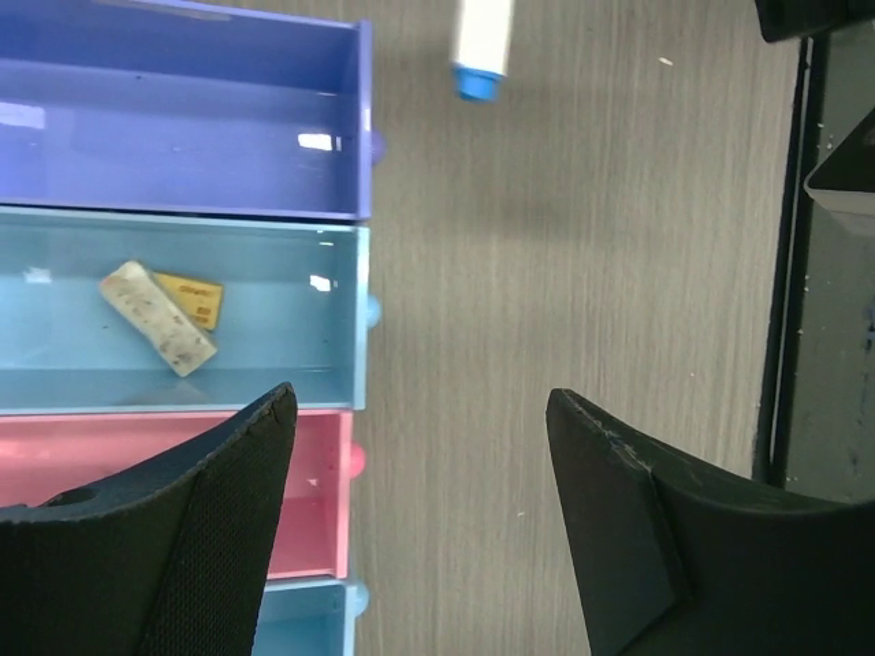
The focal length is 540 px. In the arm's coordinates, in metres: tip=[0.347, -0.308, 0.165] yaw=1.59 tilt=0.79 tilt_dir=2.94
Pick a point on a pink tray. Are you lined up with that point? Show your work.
Pink tray: at (56, 454)
Going straight down, the gripper lands at: (371, 334)
Error right in the picture ~ -0.155 m
Error up in the picture ~ -0.054 m
Picture right, in the arm's axes = (cos(yaw), sin(yaw)) = (cos(1.59), sin(1.59)) = (-0.019, 1.000)
Picture up, in the arm's axes = (-sin(yaw), cos(yaw)) = (-1.000, -0.019)
Move = error right * picture right + error up * picture up = -0.155 * (-0.019, 1.000) + (-0.054) * (-1.000, -0.019) = (0.057, -0.154) m
Target = tip + move = (0.347, -0.308) + (0.057, -0.154) = (0.404, -0.462) m
Length of the move = sqrt(0.057**2 + (-0.154)**2) = 0.164 m
Lined up (within 0.02 m)? 0.164 >= 0.02, so no
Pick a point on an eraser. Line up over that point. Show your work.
Eraser: at (129, 287)
Going straight down, the gripper lands at: (371, 334)
Error right in the picture ~ -0.108 m
Error up in the picture ~ 0.028 m
Picture right, in the arm's axes = (cos(yaw), sin(yaw)) = (cos(1.59), sin(1.59)) = (-0.019, 1.000)
Picture up, in the arm's axes = (-sin(yaw), cos(yaw)) = (-1.000, -0.019)
Move = error right * picture right + error up * picture up = -0.108 * (-0.019, 1.000) + 0.028 * (-1.000, -0.019) = (-0.026, -0.109) m
Target = tip + move = (0.347, -0.308) + (-0.026, -0.109) = (0.321, -0.417) m
Length of the move = sqrt((-0.026)**2 + (-0.109)**2) = 0.112 m
Already lined up (within 0.02 m)? 0.112 >= 0.02, so no
